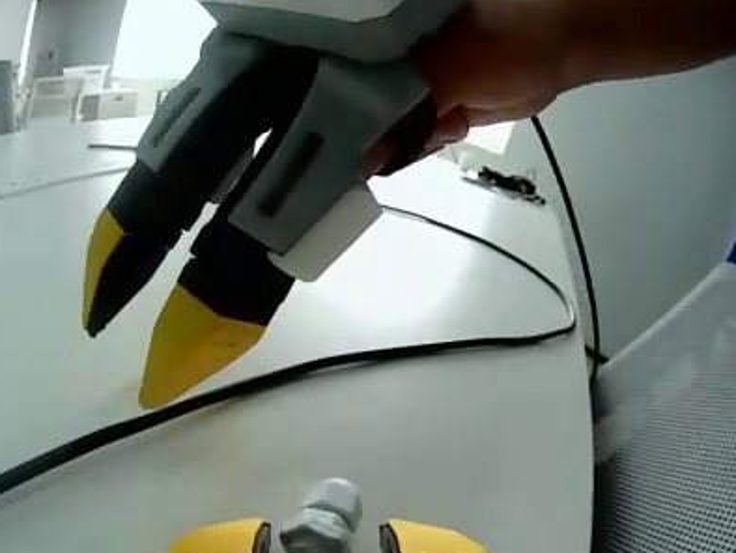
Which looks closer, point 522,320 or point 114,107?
point 522,320

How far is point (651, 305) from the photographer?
208.2 centimetres

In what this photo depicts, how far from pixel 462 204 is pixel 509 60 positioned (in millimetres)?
728

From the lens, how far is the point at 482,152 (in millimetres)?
2429

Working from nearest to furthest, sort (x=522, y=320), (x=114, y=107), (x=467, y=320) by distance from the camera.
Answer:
(x=467, y=320), (x=522, y=320), (x=114, y=107)

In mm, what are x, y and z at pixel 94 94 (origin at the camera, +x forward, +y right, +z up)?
(2677, -2348, 1794)

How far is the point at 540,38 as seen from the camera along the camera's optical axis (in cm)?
10.4

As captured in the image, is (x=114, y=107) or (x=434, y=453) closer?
(x=434, y=453)

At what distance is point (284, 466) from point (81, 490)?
3.18 inches

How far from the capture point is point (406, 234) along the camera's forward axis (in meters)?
0.471

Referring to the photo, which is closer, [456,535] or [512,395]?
[456,535]

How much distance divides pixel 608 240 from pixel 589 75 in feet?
8.121

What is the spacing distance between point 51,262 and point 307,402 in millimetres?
210

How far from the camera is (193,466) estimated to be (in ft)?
0.408

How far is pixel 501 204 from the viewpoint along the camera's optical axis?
105.3cm

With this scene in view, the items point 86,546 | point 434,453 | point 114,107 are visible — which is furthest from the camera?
point 114,107

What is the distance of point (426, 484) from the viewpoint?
151mm

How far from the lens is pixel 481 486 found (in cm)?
15.8

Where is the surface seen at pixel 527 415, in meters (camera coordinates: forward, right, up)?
(0.217, 0.100, -0.081)

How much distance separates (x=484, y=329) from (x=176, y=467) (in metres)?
0.247

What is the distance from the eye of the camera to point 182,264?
10.17 inches

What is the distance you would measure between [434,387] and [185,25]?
4.533 meters

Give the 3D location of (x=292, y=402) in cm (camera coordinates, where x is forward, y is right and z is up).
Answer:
(17.3, -3.5, -5.8)
